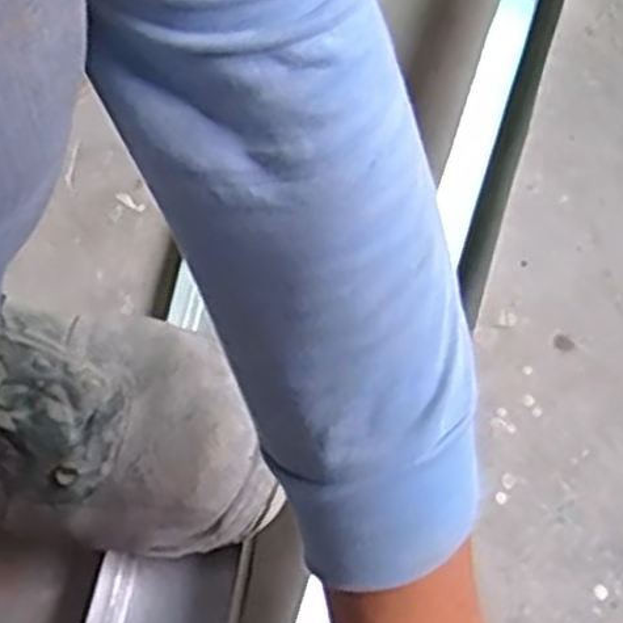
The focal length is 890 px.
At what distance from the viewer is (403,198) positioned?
285 mm

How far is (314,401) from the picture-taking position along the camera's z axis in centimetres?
30.6

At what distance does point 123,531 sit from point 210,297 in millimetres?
223

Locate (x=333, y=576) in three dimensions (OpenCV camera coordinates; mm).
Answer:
(9, 92, 339)

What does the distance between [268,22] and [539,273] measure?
0.383m

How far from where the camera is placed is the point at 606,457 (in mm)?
524

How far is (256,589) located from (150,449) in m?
0.097

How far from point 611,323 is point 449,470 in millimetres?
277

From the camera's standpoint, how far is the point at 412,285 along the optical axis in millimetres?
295

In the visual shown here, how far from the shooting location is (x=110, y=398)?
0.510 m

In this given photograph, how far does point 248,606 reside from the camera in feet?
1.687

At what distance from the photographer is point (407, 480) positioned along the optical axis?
0.322 meters

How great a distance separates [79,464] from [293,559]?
123 mm

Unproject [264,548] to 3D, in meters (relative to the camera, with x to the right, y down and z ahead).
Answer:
(-0.023, 0.125, 0.516)

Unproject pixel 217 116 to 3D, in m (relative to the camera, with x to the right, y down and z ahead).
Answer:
(-0.029, -0.060, 0.271)

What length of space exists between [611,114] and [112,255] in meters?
0.378

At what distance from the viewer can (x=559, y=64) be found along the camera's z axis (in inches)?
26.25

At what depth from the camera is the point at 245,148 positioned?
27.3 centimetres
